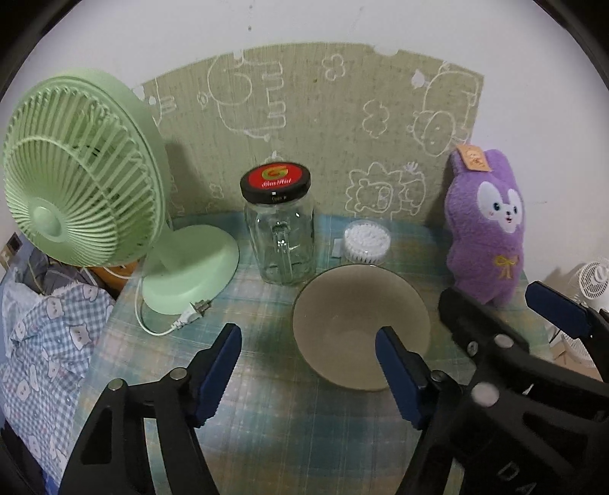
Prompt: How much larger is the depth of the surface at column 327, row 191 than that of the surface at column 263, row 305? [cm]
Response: 6 cm.

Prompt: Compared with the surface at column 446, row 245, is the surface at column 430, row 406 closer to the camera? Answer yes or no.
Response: Yes.

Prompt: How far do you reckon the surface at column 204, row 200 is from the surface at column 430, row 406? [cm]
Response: 42 cm.

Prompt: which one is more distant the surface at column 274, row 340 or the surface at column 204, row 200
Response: The surface at column 204, row 200.

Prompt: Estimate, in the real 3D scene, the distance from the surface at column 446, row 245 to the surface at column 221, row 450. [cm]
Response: 41 cm.

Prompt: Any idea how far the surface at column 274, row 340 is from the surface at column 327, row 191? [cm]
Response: 23 cm.

